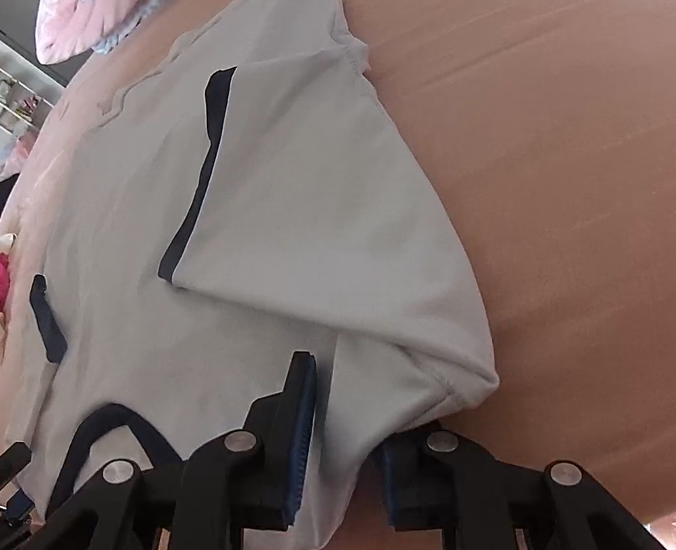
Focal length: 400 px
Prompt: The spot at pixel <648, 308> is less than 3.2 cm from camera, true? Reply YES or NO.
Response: NO

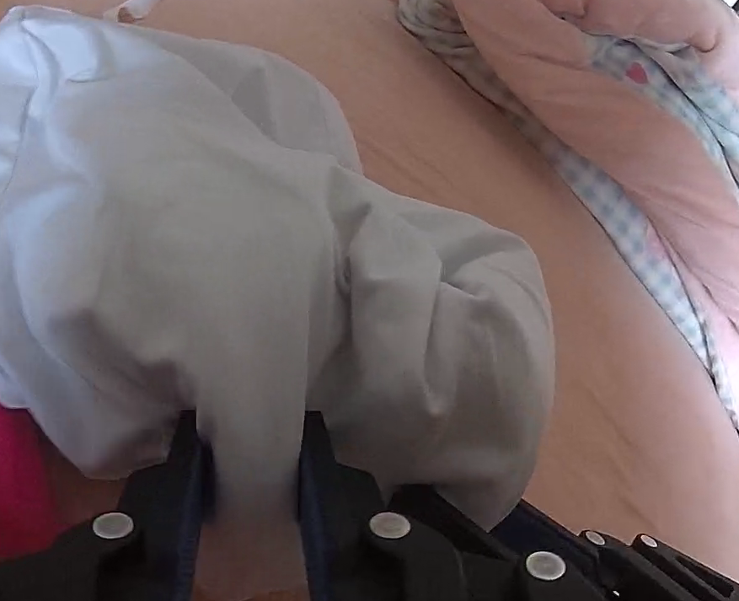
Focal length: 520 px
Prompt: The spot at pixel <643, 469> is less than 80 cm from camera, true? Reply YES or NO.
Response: YES

